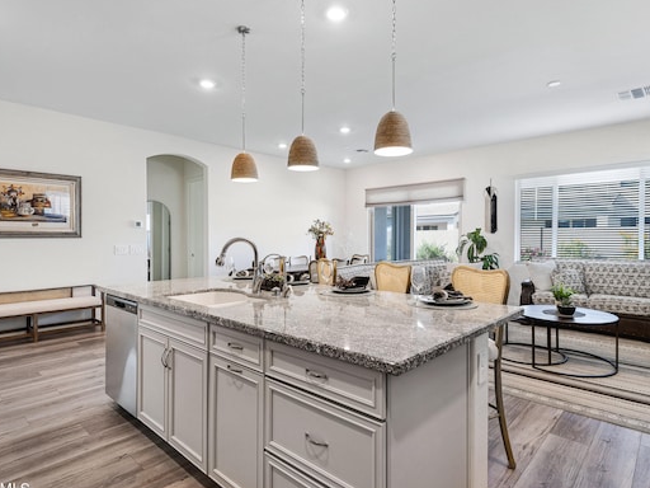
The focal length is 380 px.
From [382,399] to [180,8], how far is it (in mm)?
2841

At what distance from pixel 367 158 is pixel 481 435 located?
21.0 ft

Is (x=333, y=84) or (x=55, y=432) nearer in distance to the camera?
(x=55, y=432)

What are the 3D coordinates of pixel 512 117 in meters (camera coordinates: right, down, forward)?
(2.44, -1.64, 4.82)

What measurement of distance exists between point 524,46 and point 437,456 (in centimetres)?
314

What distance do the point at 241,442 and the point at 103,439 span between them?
132 cm

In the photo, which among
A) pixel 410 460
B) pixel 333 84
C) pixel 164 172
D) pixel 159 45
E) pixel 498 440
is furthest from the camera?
pixel 164 172

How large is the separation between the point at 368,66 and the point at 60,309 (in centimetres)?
439

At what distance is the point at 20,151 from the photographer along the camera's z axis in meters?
4.76

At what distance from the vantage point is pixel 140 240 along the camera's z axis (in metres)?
5.69

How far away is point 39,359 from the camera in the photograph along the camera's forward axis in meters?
4.06

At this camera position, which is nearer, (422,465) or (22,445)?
(422,465)

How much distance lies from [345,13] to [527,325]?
454 centimetres

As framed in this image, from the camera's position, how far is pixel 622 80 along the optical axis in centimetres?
362

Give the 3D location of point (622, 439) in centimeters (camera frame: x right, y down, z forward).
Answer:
(183, 120, 225)

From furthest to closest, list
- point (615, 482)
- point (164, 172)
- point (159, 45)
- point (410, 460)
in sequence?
point (164, 172) > point (159, 45) > point (615, 482) > point (410, 460)

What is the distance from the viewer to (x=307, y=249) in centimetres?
799

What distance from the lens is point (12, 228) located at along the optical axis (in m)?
4.69

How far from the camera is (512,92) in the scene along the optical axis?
398 cm

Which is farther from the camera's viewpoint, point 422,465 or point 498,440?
point 498,440

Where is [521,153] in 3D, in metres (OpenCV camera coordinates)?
(3.18, -1.47, 5.98)

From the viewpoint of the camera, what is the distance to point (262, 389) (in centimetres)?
158

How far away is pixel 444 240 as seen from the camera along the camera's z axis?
7108 mm
